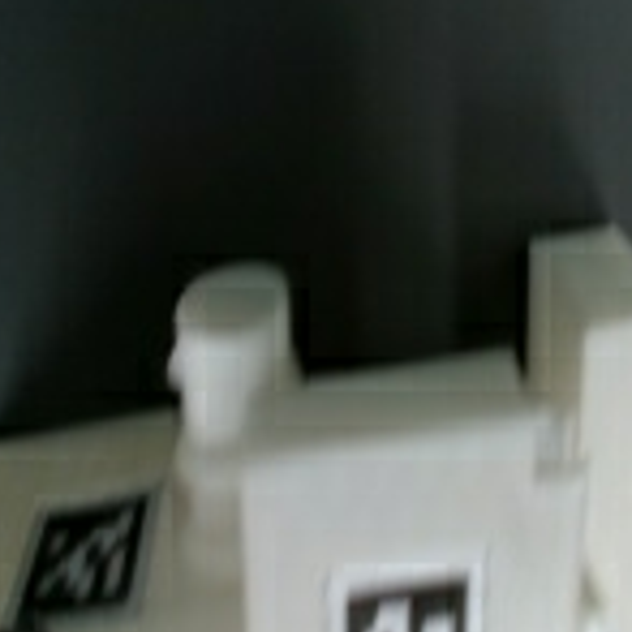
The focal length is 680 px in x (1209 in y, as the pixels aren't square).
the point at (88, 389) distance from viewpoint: 0.16 m
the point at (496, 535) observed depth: 0.10 m
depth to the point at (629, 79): 0.15 m
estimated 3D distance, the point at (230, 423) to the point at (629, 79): 0.10 m
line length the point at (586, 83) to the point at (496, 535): 0.07 m
